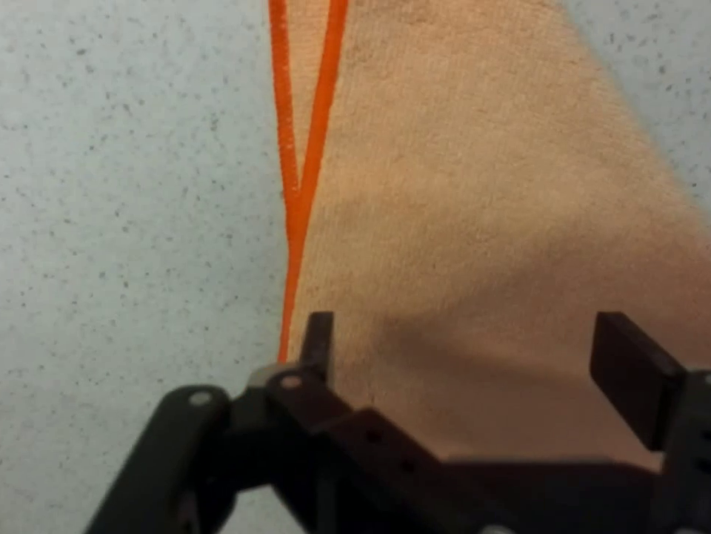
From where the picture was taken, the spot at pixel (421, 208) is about 7.6 inches away.
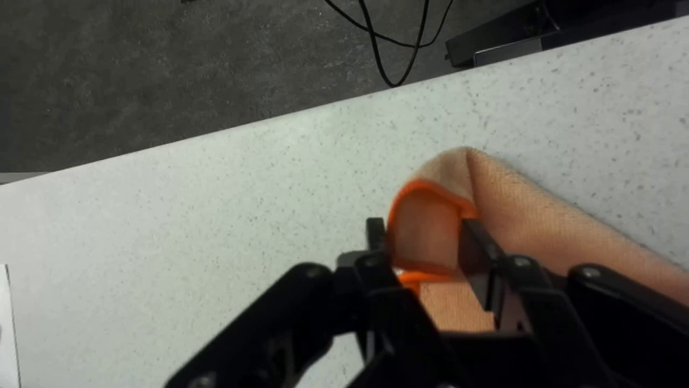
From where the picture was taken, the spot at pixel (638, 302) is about 4.1 inches away.
